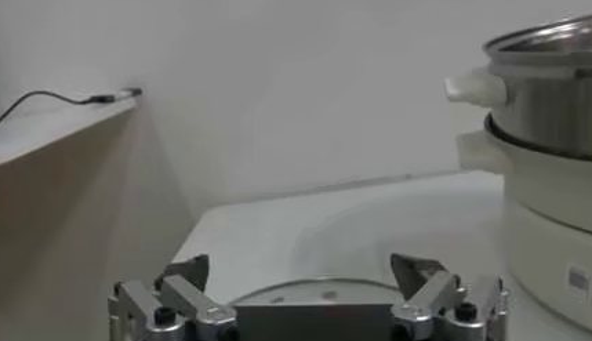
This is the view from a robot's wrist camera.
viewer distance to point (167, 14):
70 centimeters
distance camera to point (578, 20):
49 centimeters
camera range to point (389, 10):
67 centimeters
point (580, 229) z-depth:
33 centimeters
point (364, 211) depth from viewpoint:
66 centimeters
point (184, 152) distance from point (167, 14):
23 centimeters
